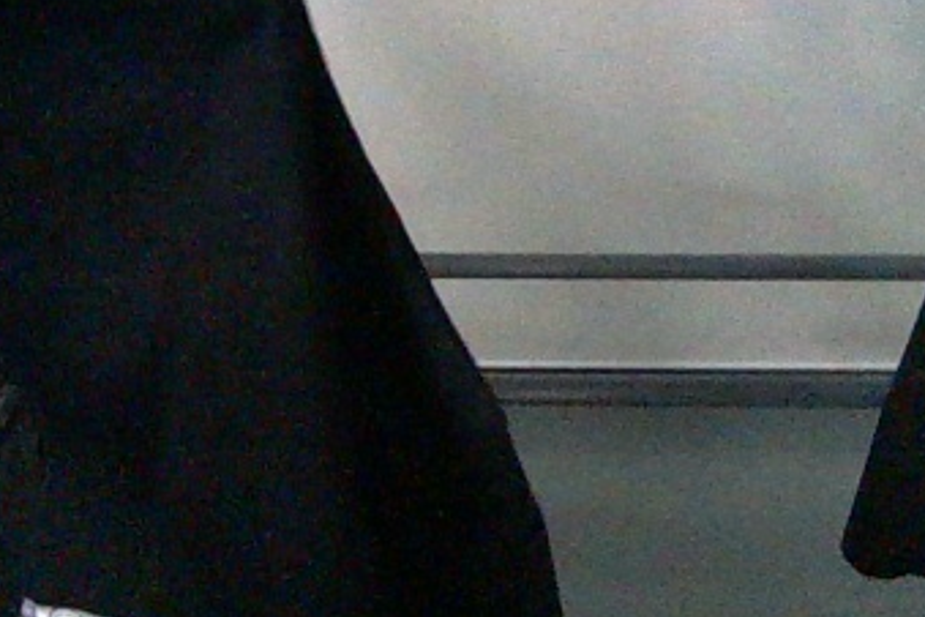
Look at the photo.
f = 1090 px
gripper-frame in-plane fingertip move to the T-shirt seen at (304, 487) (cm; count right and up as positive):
(-2.4, -11.9)
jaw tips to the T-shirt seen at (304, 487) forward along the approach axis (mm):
102
